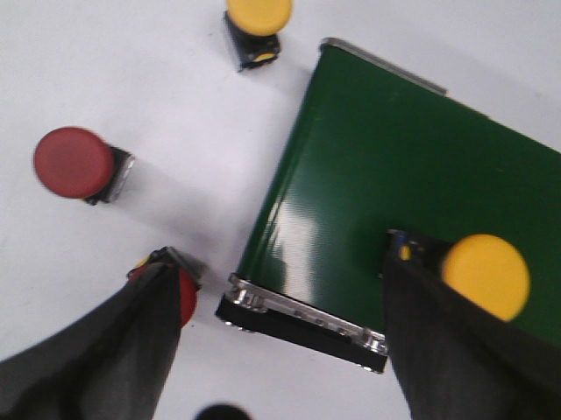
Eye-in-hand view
<question>Is the red button at column 73, row 159's width under 9 centimetres? Yes or no?</question>
<answer>Yes.</answer>
<question>What's the z-distance of the red button at column 73, row 159 from the camera?</question>
<answer>22.2 centimetres.</answer>
<question>How far from the camera would you say the yellow button at column 484, row 267 is?</question>
<answer>21.9 centimetres.</answer>
<question>Estimate the real-world distance between the yellow button at column 484, row 267 and the red button at column 73, row 159.</question>
<answer>21.6 centimetres.</answer>
